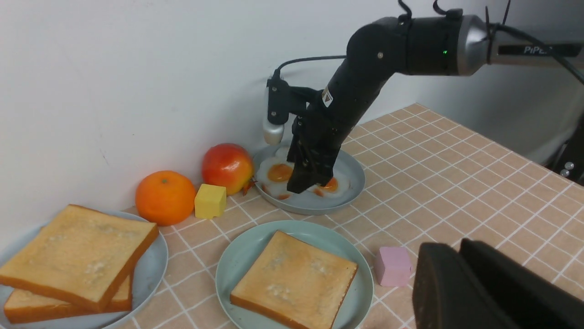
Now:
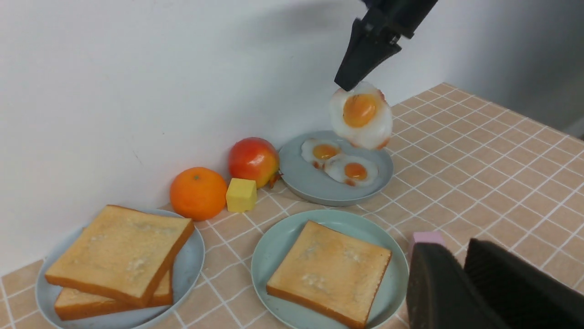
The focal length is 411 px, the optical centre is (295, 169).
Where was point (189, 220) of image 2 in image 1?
[153, 224]
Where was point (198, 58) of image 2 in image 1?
[175, 60]
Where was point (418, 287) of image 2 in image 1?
on the gripper
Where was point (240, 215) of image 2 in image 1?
[208, 222]
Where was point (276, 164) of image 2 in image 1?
[251, 171]
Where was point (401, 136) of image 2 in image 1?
[374, 151]
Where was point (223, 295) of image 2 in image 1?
[184, 303]
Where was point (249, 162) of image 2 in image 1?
[223, 168]
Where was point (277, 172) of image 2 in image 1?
[251, 179]
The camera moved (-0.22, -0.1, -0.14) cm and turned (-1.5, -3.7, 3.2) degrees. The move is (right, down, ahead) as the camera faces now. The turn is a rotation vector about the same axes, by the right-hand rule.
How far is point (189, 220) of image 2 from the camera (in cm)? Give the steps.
Match in image 1: (153, 224)
Lens distortion: small
Corrected for the turn = (153, 224) rotated by (1.5, 3.7, -3.2) degrees = (185, 219)
Disparity in x = 185 - 189 = -4 px, too small to triangulate
Depth by eye ≈ 52.0 cm
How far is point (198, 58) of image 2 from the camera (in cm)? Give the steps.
Match in image 1: (175, 60)
Lens distortion: small
Corrected for the turn = (175, 60) rotated by (1.5, 3.7, -3.2) degrees = (196, 56)
Disparity in x = 196 - 198 = -2 px, too small to triangulate
Depth by eye ≈ 52.9 cm
